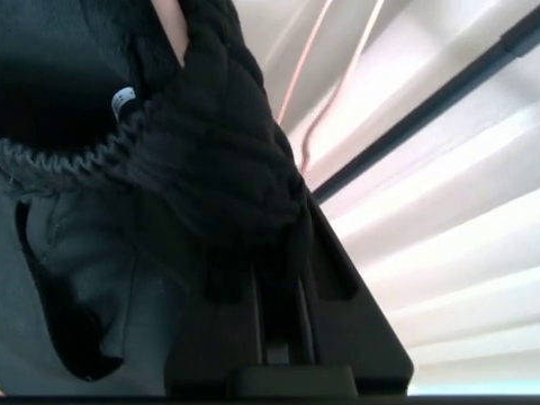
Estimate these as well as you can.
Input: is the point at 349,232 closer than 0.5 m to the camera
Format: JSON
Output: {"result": false}
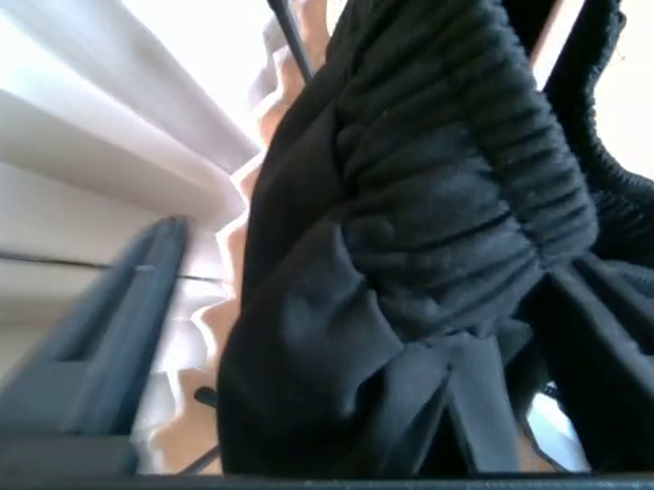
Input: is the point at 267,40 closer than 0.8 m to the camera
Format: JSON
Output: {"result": false}
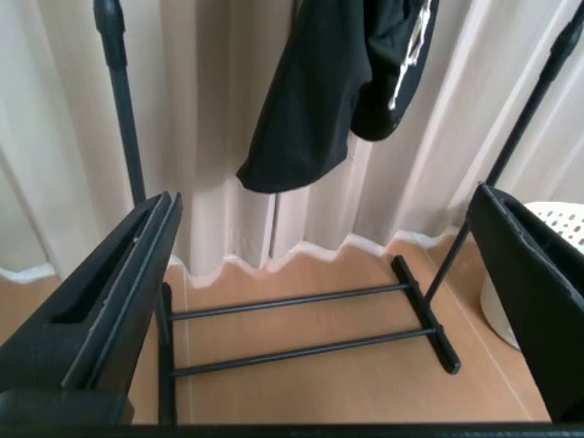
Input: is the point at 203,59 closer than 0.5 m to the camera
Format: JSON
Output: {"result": false}
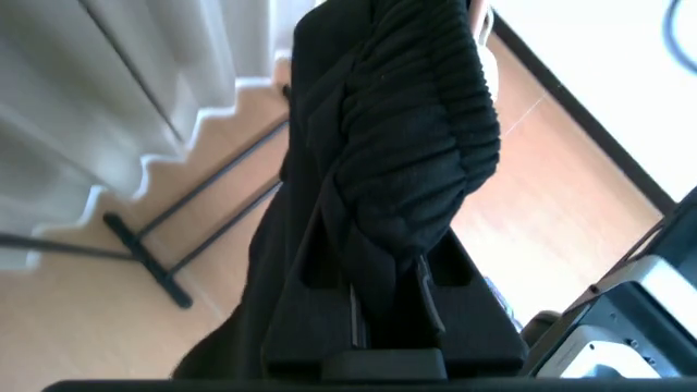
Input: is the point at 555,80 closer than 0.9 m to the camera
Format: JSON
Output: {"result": false}
